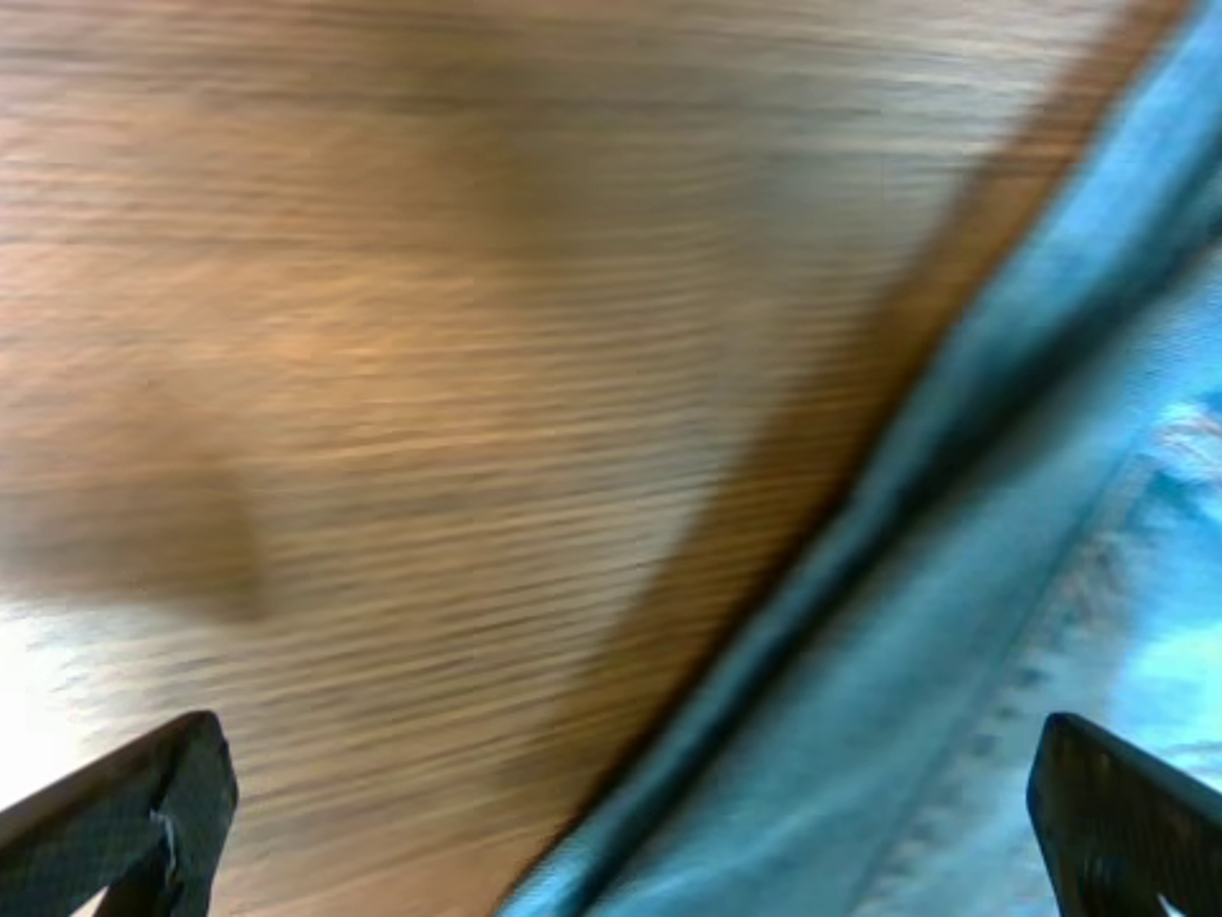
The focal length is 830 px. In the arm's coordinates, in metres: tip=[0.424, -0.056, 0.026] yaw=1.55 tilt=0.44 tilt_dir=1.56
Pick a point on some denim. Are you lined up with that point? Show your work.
Denim: at (1131, 546)
Going straight down, the gripper lands at: (526, 580)
Error right in the image ≈ 0.107 m
Error up in the image ≈ -0.008 m (measured parallel to the ground, though from here the point appears above the landing spot)
Image right, in the arm's axes = (cos(yaw), sin(yaw)) = (cos(1.55), sin(1.55)) = (0.021, 1.000)
Image up, in the arm's axes = (-sin(yaw), cos(yaw)) = (-1.000, 0.021)
Move = error right · image right + error up · image up = 0.107 · (0.021, 1.000) + (-0.008) · (-1.000, 0.021) = (0.010, 0.107) m
Target = tip + move = (0.424, -0.056) + (0.010, 0.107) = (0.434, 0.051) m
Length of the move = √(0.010² + 0.107²) = 0.107 m
Lined up (within 0.02 m)? 0.107 ≥ 0.02, so no
